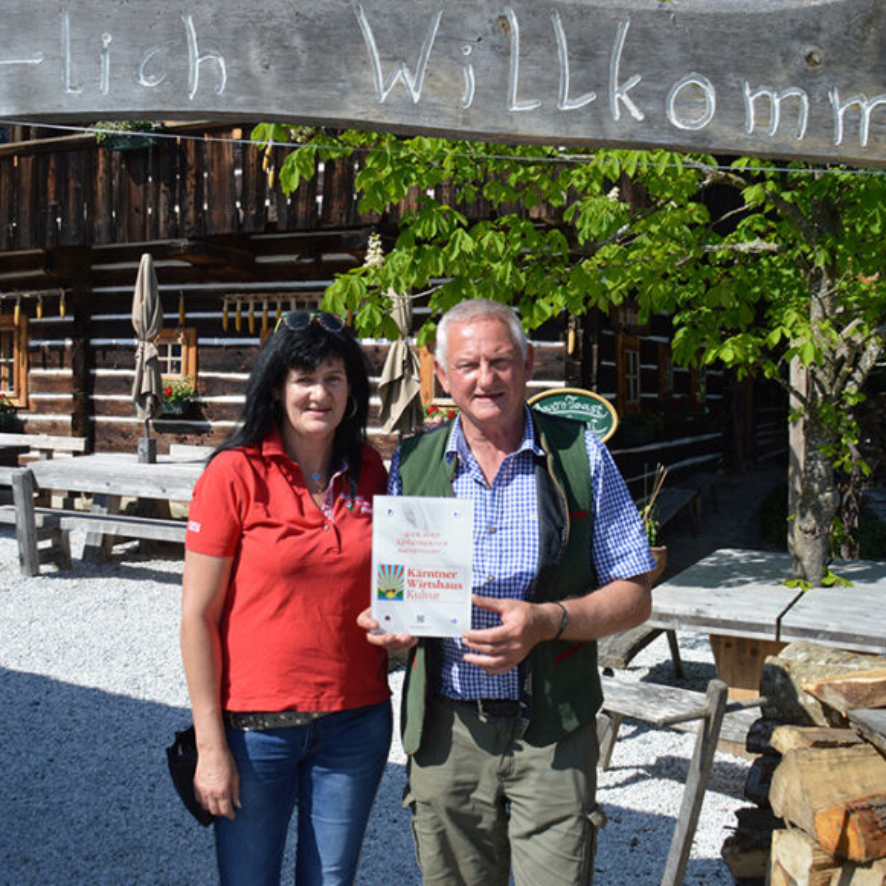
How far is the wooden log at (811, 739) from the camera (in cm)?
321.1
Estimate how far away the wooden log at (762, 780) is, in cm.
375.8
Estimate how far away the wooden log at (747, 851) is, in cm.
362.5
